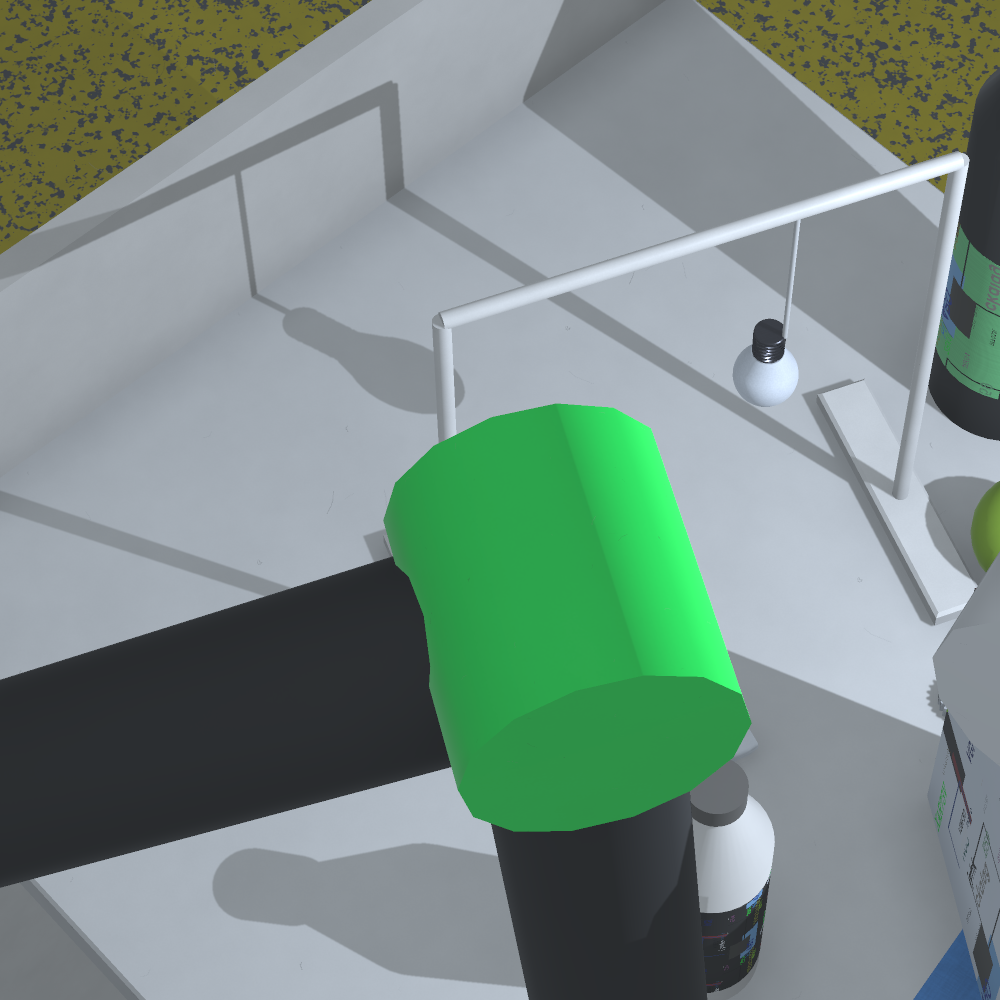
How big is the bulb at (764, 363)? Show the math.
Physical size ≈ 3.2 cm
Edge pixels: (733, 375), (791, 354)
Size in the image = √((791 - 733)² + (375 - 354)²) = 62 px
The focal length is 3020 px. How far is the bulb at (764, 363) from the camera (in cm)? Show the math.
Depth = focal length · physical size / size in the image = 3020 · 3.2 / 62 = 155.9 cm
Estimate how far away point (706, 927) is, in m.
1.460
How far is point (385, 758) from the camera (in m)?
0.834
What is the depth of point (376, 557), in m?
1.687
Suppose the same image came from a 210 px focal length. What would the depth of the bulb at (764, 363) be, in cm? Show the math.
Depth = focal length · physical size / size in the image = 210 · 3.2 / 62 = 10.8 cm
